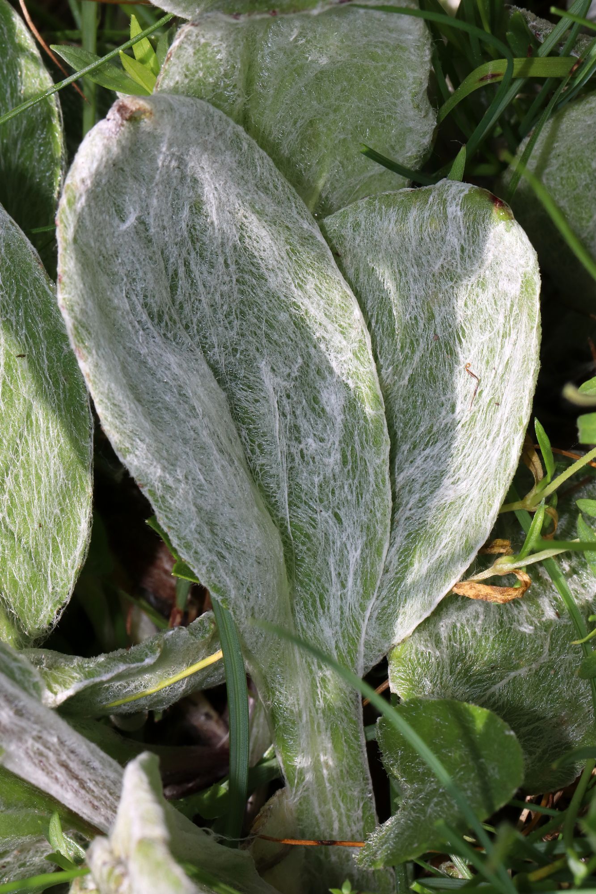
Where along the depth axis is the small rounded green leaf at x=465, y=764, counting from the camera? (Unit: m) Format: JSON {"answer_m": 0.102}
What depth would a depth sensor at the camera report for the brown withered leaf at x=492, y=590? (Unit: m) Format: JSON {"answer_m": 0.114}
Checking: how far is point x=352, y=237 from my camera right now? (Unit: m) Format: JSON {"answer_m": 0.116}
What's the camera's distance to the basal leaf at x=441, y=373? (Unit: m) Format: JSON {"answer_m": 0.114}
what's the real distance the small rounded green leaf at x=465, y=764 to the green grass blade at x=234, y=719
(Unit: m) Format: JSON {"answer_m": 0.026}
